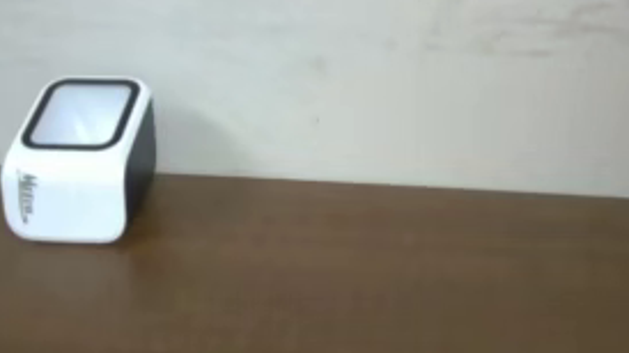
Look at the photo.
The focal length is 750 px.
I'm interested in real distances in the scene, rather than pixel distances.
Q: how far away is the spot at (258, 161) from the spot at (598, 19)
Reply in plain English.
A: The real-world distance between the spot at (598, 19) and the spot at (258, 161) is approximately 28.6 cm.
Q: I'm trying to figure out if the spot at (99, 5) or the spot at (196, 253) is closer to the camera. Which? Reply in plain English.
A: Comparing how far the spot at (99, 5) and the spot at (196, 253) are from the camera, the nearer is the spot at (196, 253).
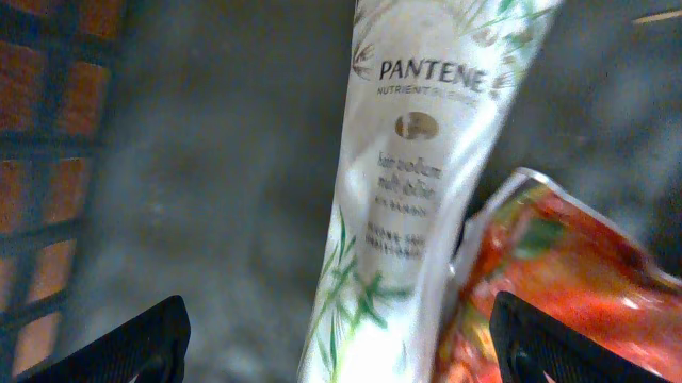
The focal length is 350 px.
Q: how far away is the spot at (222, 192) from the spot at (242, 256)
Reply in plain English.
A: The real-world distance between the spot at (242, 256) and the spot at (222, 192) is approximately 3.1 cm.
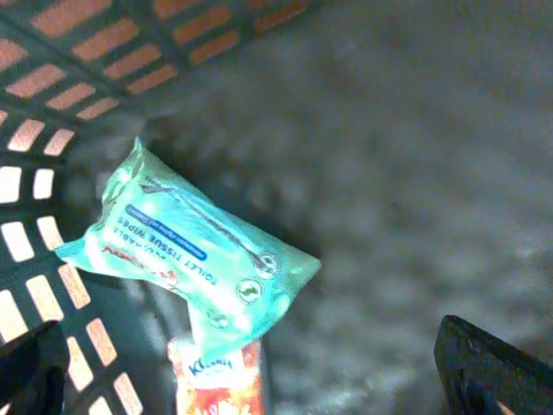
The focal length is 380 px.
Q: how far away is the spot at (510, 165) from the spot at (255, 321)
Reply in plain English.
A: The real-world distance between the spot at (255, 321) and the spot at (510, 165) is approximately 16.2 cm.
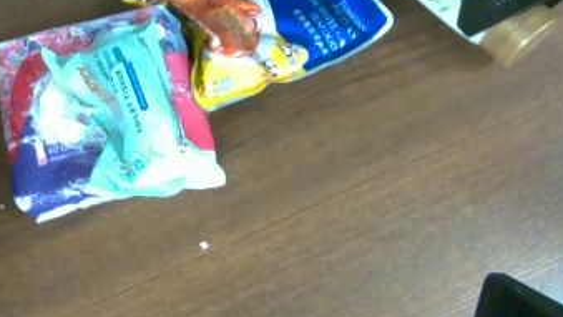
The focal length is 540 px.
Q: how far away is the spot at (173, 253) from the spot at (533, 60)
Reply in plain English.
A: The real-world distance between the spot at (533, 60) and the spot at (173, 253) is approximately 31.2 cm.
